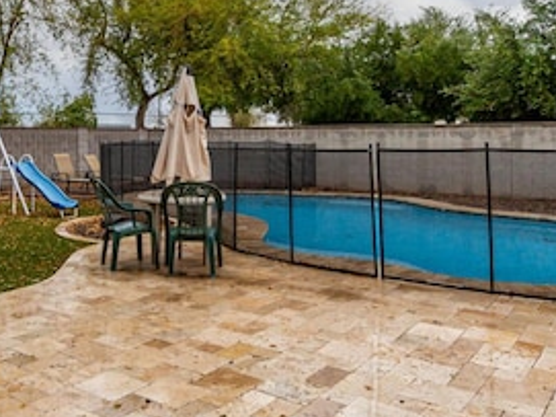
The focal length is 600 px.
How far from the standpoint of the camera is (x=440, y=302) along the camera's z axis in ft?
18.1

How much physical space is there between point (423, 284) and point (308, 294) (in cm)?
124

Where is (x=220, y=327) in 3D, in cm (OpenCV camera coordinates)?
(-44, 82, 439)

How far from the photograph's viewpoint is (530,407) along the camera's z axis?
351cm

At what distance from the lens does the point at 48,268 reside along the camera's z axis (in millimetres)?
5952

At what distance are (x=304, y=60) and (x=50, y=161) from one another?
362 inches

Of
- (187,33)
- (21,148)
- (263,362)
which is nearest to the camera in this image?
(263,362)

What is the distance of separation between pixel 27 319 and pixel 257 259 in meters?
3.11

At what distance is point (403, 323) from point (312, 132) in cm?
1188

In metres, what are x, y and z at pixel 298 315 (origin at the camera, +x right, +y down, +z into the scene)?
(0.10, 0.78, 4.82)

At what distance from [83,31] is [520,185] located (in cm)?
1223

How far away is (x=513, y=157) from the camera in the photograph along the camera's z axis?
13.9 m

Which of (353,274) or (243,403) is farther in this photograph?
(353,274)

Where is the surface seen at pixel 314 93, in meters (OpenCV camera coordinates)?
(1.02, -3.61, 19.20)

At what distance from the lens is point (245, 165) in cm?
1537

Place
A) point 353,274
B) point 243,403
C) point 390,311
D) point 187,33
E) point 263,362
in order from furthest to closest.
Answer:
point 187,33
point 353,274
point 390,311
point 263,362
point 243,403

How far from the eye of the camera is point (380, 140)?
15.7 metres

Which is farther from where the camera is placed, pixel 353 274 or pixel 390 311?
pixel 353 274

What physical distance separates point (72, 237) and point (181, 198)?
2356 mm

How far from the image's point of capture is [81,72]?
18.0m

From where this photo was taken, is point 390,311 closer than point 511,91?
Yes

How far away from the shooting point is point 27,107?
1648 centimetres

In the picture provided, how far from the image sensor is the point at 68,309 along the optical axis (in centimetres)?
461
